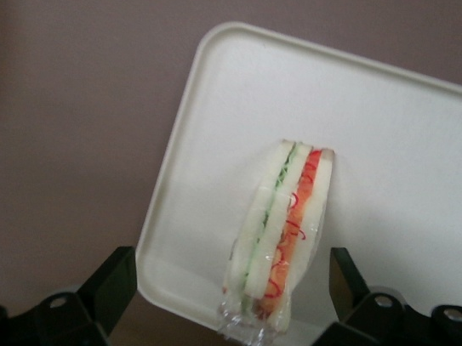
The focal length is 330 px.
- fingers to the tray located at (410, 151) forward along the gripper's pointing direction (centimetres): 11.5
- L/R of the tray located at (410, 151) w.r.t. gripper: right
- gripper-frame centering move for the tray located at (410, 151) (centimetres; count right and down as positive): [13.8, -2.9]
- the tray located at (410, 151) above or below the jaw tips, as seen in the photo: above
